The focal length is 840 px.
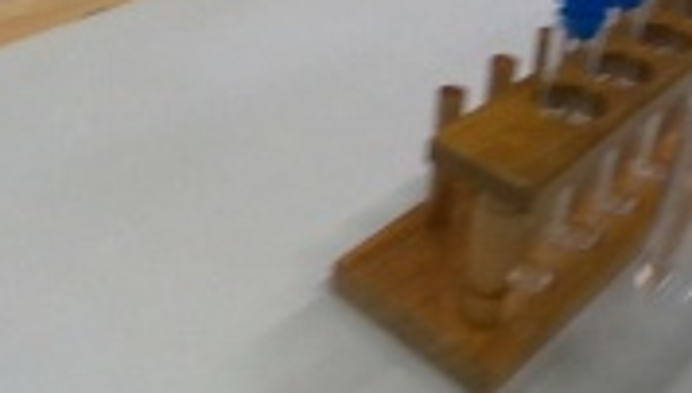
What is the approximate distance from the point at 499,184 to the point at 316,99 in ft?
0.630

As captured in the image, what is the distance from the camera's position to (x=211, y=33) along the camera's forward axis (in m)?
0.458

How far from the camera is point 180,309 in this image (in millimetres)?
300

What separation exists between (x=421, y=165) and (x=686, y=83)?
0.398 ft

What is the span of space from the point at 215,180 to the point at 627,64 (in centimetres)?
16.8

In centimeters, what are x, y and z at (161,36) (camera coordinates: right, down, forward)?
(-10.2, -8.8, 45.2)

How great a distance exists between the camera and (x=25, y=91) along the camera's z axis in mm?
400

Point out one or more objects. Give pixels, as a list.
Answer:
- wooden rack (573, 180)

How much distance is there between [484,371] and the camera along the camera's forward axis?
0.273 meters

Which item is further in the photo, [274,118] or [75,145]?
[274,118]

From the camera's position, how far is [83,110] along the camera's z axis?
39.1 cm

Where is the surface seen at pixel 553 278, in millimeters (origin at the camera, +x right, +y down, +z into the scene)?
(70, 27, 304)

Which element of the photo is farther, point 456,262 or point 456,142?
point 456,262

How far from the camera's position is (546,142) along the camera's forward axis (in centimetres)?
24.5

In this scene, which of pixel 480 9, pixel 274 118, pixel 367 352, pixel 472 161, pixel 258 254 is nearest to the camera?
pixel 472 161

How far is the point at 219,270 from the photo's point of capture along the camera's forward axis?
1.037 feet

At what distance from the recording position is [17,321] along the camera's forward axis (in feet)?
0.948

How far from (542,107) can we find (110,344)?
16.1 centimetres
